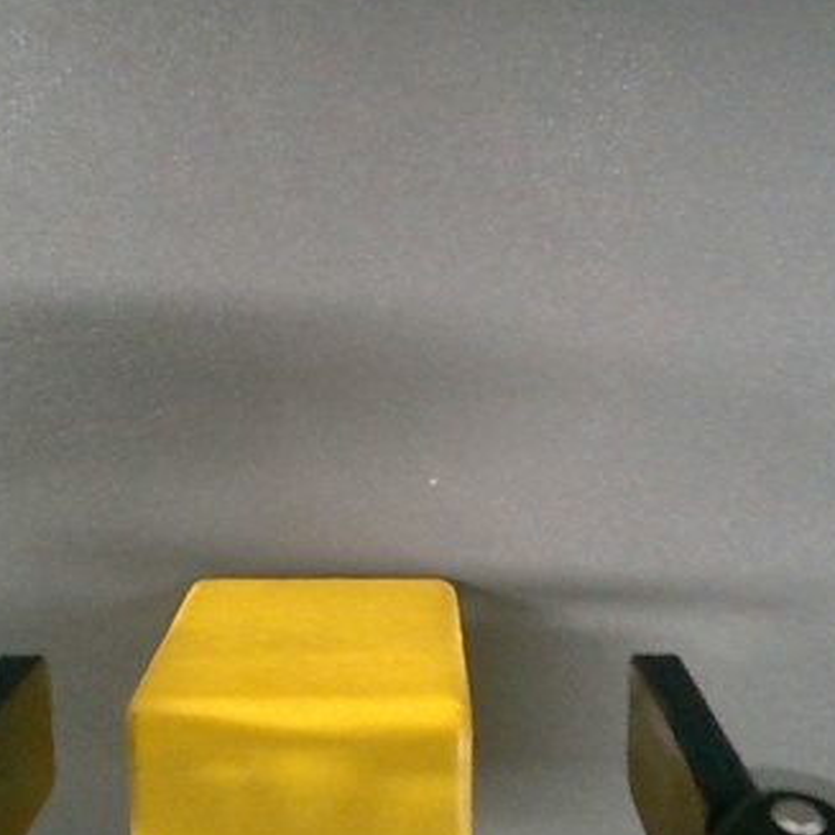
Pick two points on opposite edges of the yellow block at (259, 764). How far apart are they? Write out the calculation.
True size: about 4.7 cm
Endpoints: (131, 764), (468, 764)
Size in pixels = 468 - 131 = 337 px
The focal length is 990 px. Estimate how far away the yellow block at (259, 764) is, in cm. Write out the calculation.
Depth = focal length * true size / size in pixels = 990 * 4.7 / 337 = 13.8 cm
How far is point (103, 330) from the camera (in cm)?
18.0
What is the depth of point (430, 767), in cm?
13.6
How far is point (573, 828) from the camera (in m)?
0.193
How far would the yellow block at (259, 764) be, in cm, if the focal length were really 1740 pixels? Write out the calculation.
Depth = focal length * true size / size in pixels = 1740 * 4.7 / 337 = 24.3 cm
